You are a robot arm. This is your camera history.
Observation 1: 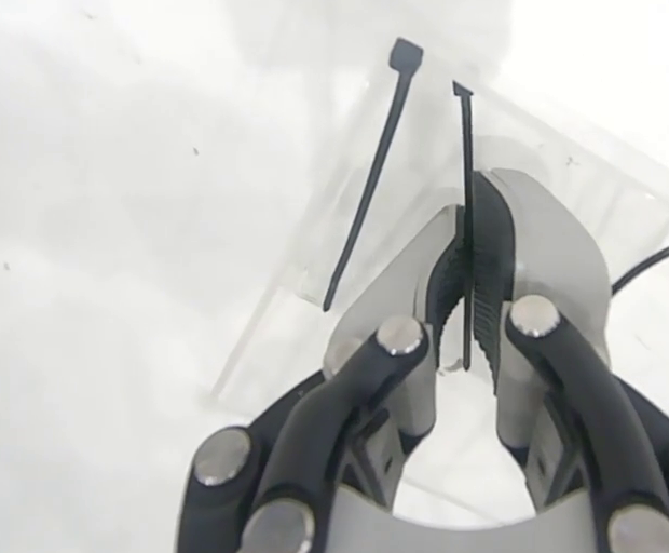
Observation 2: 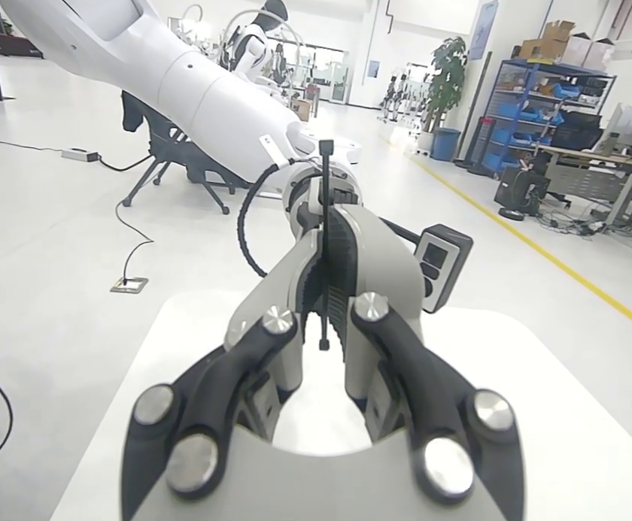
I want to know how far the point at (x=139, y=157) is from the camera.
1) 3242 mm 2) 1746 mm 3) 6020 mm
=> 1)
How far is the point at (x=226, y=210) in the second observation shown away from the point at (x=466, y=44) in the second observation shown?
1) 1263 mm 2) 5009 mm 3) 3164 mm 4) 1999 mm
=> 2)
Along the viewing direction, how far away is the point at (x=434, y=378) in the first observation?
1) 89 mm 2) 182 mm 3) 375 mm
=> 1)
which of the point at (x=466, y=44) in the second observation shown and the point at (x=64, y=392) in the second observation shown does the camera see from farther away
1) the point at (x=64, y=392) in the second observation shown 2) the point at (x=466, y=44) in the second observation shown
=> 2)
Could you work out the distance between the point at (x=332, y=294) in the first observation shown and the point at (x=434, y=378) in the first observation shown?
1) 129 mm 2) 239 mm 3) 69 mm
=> 3)
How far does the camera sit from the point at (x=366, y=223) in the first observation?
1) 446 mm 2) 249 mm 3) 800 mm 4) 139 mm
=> 4)
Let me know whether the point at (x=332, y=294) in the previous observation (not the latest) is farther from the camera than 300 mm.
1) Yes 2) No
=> 2)
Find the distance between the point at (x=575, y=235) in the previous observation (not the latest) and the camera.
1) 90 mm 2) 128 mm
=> 1)
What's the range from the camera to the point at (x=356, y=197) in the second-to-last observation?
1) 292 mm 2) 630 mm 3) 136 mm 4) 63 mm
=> 3)
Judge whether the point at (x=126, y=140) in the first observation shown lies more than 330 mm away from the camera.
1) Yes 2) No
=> 2)
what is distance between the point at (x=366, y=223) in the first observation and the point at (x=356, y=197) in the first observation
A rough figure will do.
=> 8 mm.
